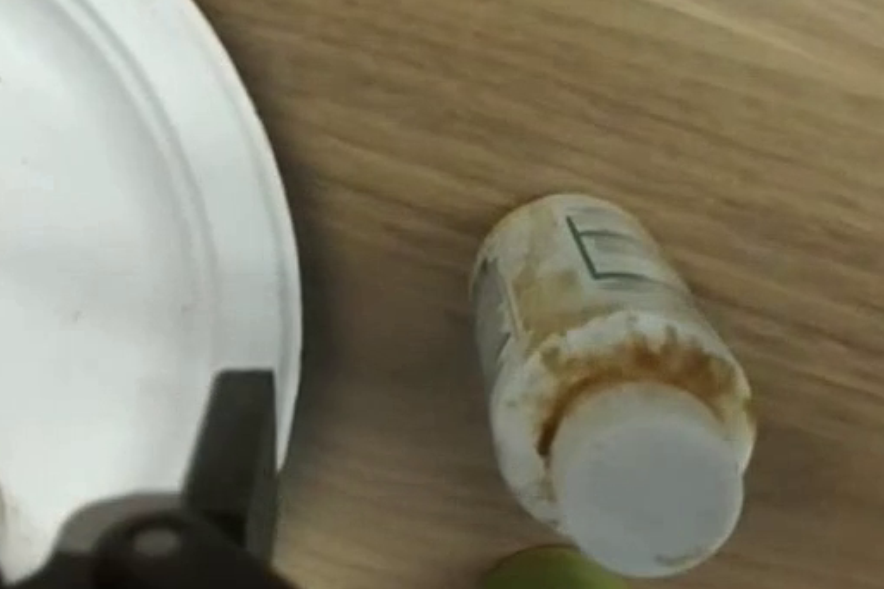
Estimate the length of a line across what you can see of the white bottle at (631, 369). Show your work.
True size: about 3.9 cm
Edges: (499, 458), (705, 320)
Apparent size = sqrt((705 - 499)^2 + (458 - 320)^2) = 248 px
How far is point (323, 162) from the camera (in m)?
0.265
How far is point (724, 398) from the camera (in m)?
0.191
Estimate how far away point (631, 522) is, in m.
0.182
